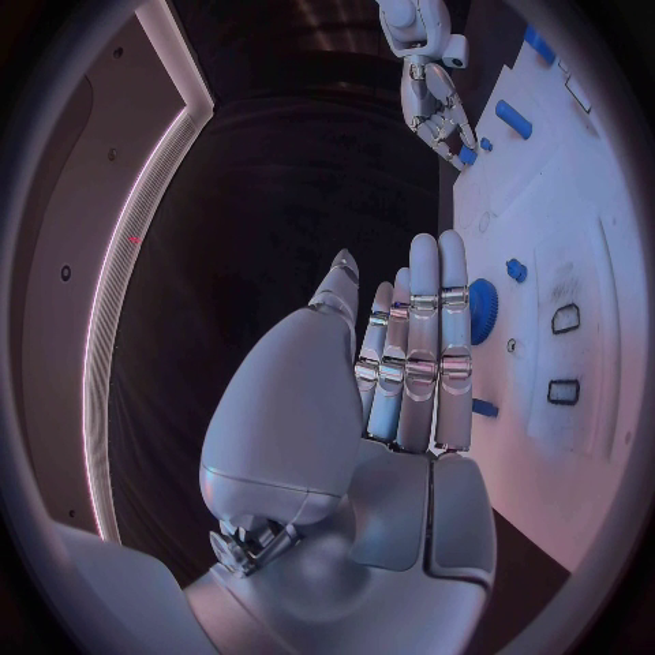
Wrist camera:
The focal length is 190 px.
Kindly provide the distance between the spot at 423,220 and the spot at 329,184.
Options: 4 cm | 18 cm | 38 cm | 9 cm
=> 38 cm
What's farther from the viewpoint: the spot at 329,184 or the spot at 468,201?
Options: the spot at 329,184 | the spot at 468,201
=> the spot at 329,184
Please compute the straight-line distance between the spot at 204,336 and the spot at 224,163.
Options: 68 cm | 107 cm
=> 68 cm
